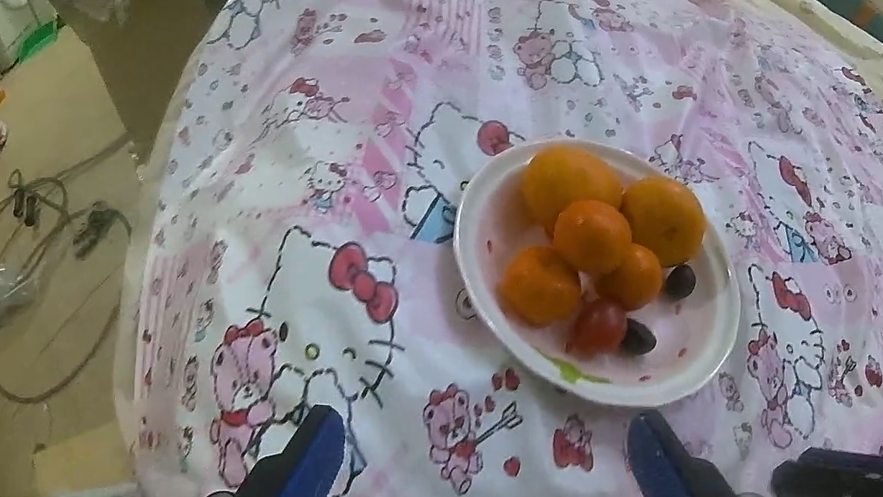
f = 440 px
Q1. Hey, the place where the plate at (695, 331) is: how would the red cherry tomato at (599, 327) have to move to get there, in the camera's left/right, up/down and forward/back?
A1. Right by 8 centimeters / down by 1 centimeter / forward by 3 centimeters

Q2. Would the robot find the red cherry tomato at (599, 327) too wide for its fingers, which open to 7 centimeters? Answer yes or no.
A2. No

